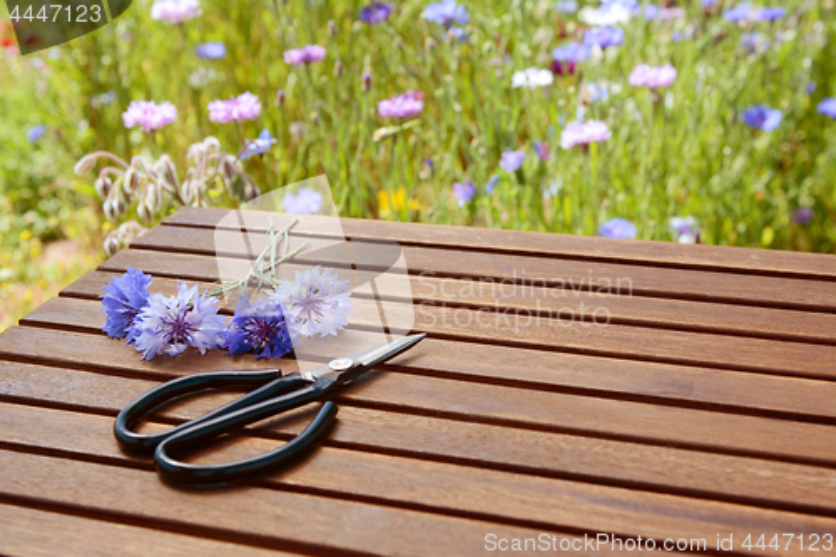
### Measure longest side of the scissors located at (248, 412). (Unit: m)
0.162m.

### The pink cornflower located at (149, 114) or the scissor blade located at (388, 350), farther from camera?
The pink cornflower.

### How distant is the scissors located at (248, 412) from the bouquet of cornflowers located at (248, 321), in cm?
8.1cm.

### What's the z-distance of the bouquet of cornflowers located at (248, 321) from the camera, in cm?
59.6cm.

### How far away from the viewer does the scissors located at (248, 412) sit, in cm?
52.9cm.

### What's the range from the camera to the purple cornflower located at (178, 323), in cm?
59.5cm.

